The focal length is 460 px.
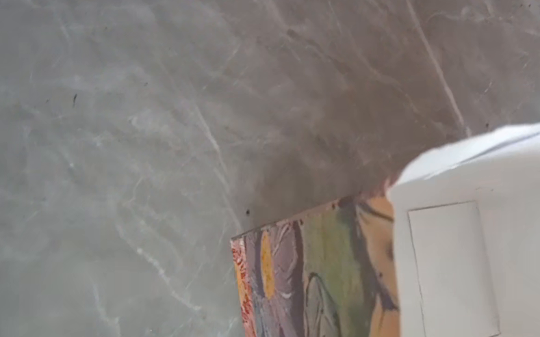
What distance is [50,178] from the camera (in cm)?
38.4

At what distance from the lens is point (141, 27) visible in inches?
15.95

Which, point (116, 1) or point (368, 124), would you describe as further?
point (116, 1)

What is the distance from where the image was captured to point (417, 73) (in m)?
0.392

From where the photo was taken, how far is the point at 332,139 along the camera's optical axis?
382mm

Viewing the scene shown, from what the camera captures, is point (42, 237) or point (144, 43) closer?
point (42, 237)

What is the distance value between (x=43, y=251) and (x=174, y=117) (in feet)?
0.425

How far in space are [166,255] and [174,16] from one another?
175 mm

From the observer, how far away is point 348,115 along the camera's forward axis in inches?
15.20

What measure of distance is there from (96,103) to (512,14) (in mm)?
354

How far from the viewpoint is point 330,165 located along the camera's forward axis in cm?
37.8

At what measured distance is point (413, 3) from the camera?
40.4cm

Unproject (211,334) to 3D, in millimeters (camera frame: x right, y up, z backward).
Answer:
(-42, -119, -355)

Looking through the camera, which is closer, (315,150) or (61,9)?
(315,150)

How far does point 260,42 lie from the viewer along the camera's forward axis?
40.0 centimetres

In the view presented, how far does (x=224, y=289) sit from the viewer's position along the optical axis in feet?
1.186

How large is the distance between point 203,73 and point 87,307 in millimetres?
186

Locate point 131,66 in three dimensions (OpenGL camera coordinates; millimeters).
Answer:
(-98, 69, -399)

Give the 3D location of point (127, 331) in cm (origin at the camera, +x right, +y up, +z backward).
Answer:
(-10.0, -11.4, -35.9)

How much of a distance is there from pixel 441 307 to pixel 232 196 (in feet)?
0.603

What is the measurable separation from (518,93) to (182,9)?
28.8cm
